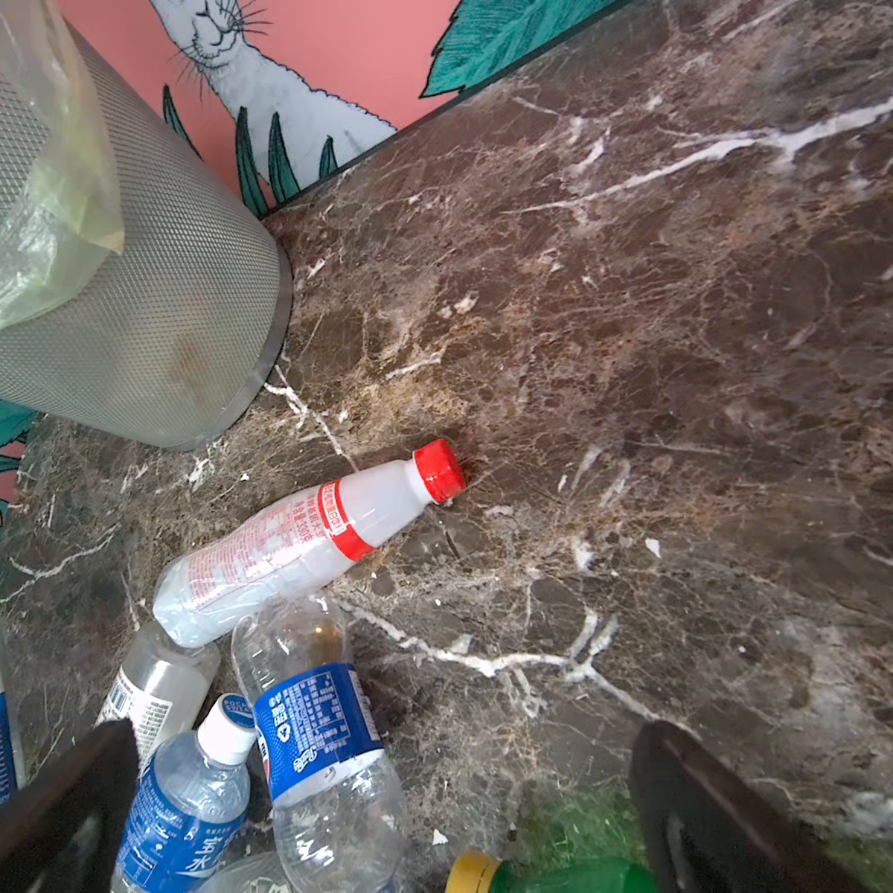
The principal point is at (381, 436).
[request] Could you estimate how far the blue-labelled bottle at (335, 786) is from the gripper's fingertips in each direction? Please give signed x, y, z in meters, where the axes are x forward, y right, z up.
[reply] (0.128, -0.019, -0.084)
